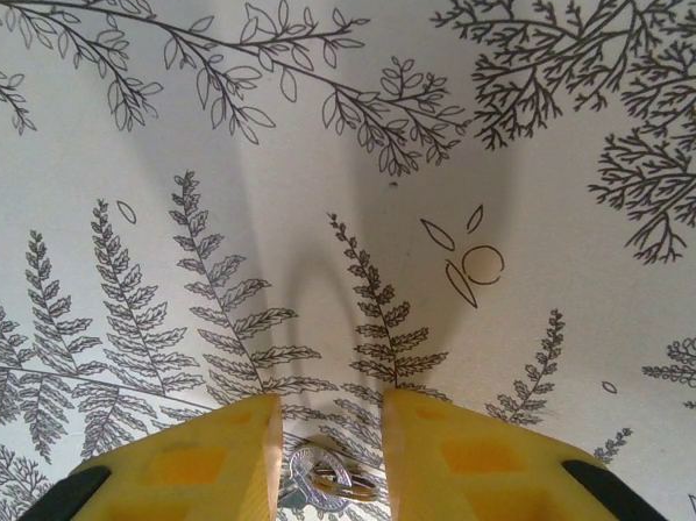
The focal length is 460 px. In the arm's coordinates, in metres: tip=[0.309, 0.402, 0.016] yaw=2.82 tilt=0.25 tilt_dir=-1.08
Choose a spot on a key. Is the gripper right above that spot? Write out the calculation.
Key: at (322, 484)
Going straight down, the gripper lands at: (333, 410)
Offset right in the image ≈ -0.003 m
Offset up in the image ≈ -0.021 m
Image right, in the arm's axes = (cos(yaw), sin(yaw)) = (cos(2.82), sin(2.82)) = (-0.949, 0.316)
Image up, in the arm's axes = (-sin(yaw), cos(yaw)) = (-0.316, -0.949)
Move = offset right × image right + offset up × image up = -0.003 × (-0.949, 0.316) + (-0.021) × (-0.316, -0.949) = (0.009, 0.019) m
Target = tip + move = (0.309, 0.402) + (0.009, 0.019) = (0.318, 0.421) m
Distance to move = √(0.009² + 0.019²) = 0.021 m
Lined up (within 0.02 m)? 0.021 ≥ 0.02, so no
